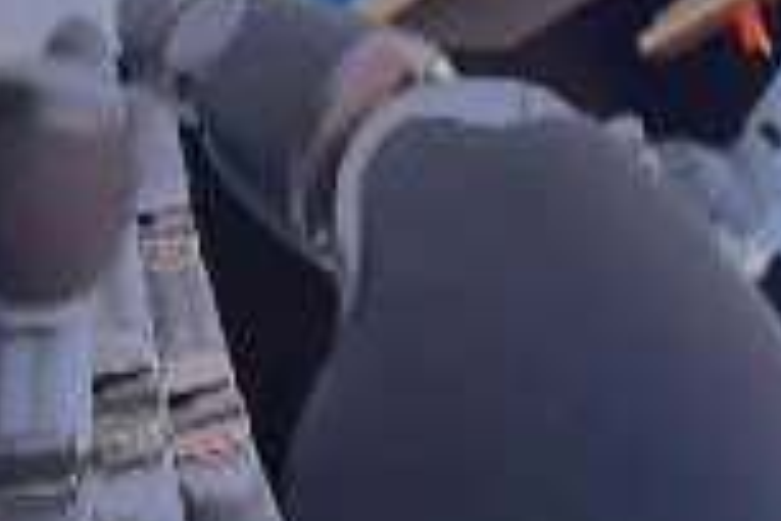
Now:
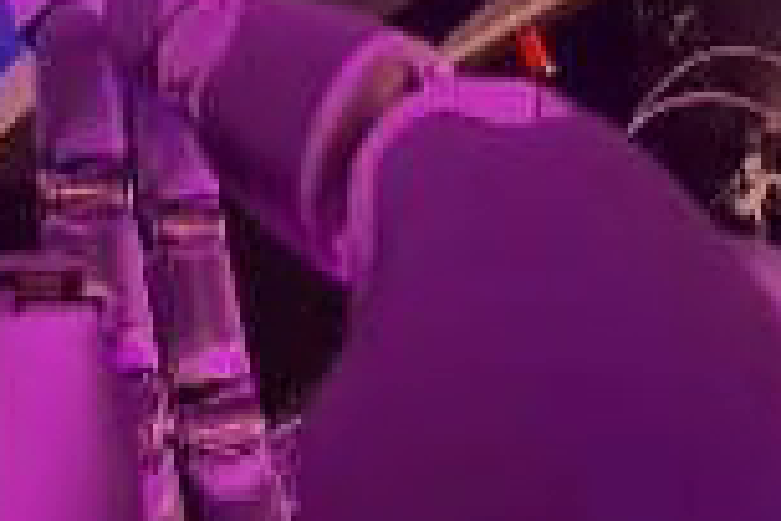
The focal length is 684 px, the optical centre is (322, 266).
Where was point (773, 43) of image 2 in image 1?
out of view
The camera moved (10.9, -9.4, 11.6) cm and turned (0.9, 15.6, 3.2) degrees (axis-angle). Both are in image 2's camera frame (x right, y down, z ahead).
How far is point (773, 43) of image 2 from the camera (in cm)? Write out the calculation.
Match in image 1: out of view, so can't triangulate
Depth ≈ 117.7 cm
